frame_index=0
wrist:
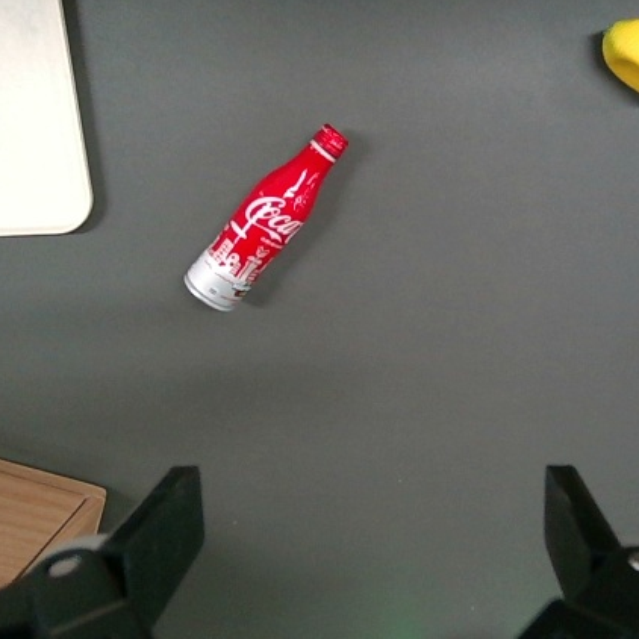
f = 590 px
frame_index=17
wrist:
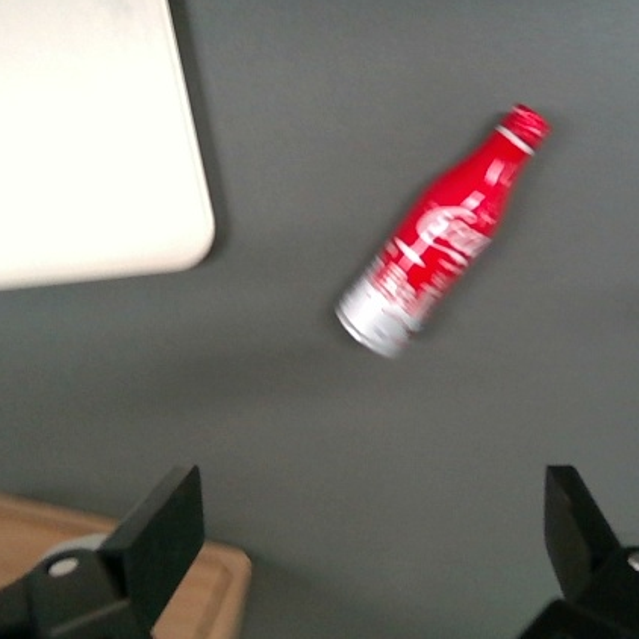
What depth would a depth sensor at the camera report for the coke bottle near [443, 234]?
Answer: ~37.2 centimetres.
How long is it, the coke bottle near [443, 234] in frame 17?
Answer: ~18.9 centimetres.
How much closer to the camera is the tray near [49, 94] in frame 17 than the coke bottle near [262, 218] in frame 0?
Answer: 9.4 centimetres.
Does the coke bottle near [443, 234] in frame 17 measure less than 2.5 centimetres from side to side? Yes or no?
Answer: No.
